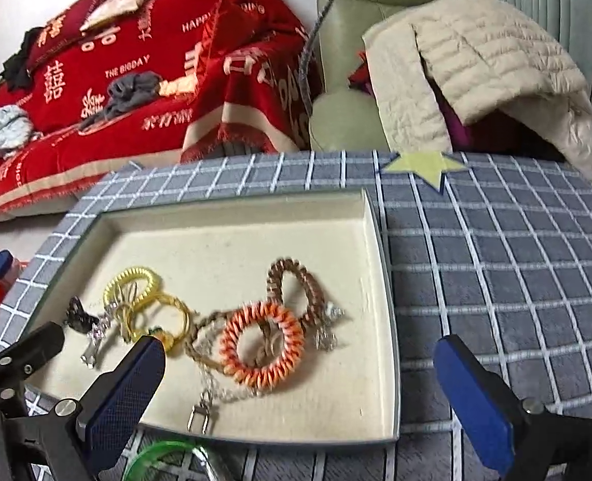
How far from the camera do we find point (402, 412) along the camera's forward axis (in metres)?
0.162

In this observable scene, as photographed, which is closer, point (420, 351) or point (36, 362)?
point (36, 362)

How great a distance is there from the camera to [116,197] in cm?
40.4

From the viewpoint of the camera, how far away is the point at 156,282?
25.7 cm

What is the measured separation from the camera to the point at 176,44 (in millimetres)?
1267

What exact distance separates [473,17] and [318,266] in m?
0.632

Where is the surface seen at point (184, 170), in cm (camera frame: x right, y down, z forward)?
(-15.7, -9.9, 42.5)

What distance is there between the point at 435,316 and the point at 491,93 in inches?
17.40

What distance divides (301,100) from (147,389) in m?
1.109

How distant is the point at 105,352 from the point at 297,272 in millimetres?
169

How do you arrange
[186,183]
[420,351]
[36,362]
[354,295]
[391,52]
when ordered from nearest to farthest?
[36,362]
[420,351]
[354,295]
[186,183]
[391,52]

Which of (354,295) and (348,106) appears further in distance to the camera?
(348,106)

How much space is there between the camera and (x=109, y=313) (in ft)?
0.732

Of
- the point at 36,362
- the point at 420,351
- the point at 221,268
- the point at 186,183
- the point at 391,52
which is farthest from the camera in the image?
the point at 391,52

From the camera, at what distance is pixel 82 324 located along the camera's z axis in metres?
0.221

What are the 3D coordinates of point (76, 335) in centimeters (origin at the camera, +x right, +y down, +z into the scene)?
(-19.6, 8.4, 22.6)

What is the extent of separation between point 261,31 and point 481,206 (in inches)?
49.45

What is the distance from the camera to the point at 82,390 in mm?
186

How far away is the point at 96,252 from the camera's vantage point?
30.1 centimetres

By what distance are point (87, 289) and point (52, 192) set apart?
50.82 inches

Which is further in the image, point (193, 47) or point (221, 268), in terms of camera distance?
point (193, 47)

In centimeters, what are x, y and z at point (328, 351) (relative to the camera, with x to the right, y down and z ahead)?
(2.1, 7.3, 20.0)

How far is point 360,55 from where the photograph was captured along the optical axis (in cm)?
92.3
